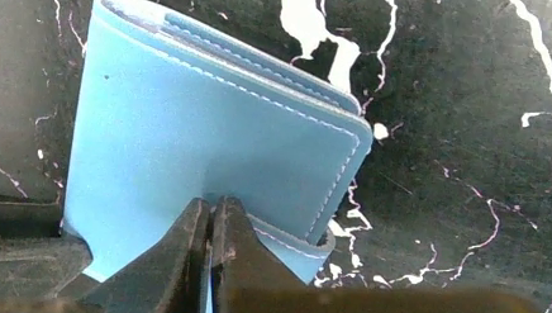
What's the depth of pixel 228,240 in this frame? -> around 10.8 cm
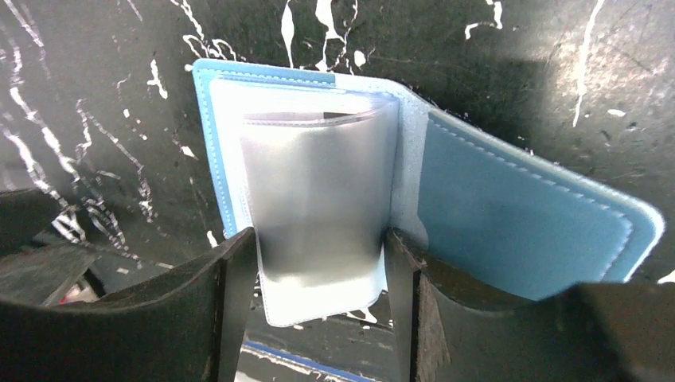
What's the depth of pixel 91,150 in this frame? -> around 19.1 cm
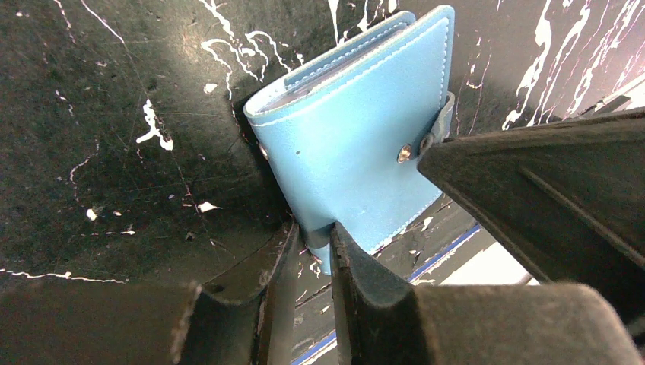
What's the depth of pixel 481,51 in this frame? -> around 16.4 cm
